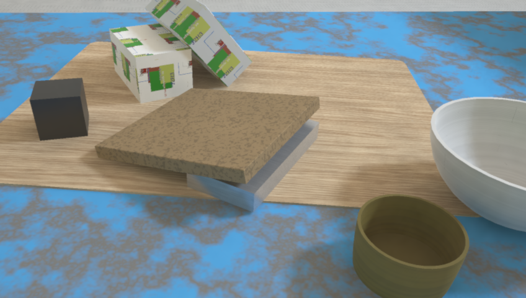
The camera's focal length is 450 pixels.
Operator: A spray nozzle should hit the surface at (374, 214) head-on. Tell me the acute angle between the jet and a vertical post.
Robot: 87 degrees
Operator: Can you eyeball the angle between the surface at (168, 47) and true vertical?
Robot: 90 degrees
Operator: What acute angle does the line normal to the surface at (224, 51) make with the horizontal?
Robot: 0 degrees
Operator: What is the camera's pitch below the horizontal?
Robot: 32 degrees
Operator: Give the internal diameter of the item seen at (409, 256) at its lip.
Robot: 61 mm
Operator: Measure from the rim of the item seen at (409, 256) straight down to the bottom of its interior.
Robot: 31 mm
